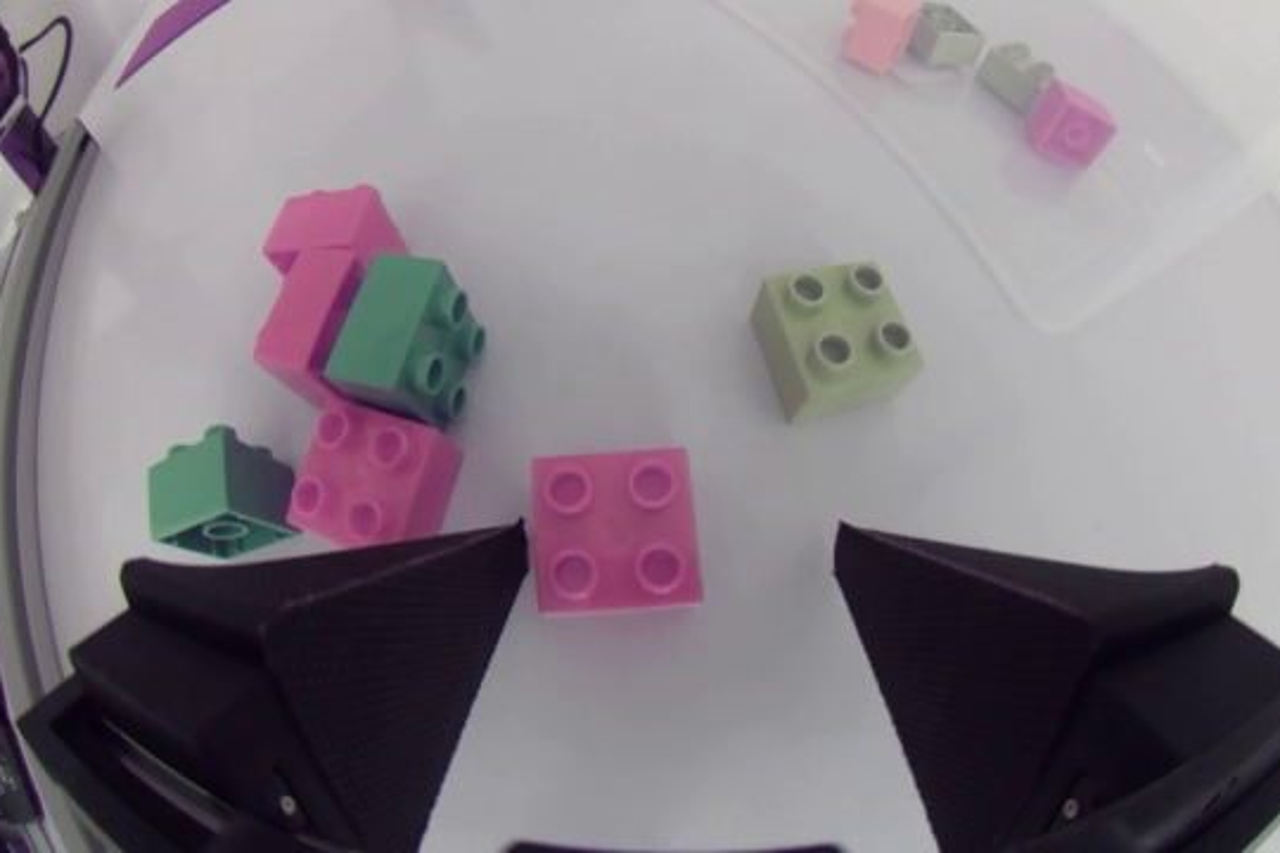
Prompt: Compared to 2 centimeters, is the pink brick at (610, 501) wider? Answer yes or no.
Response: yes

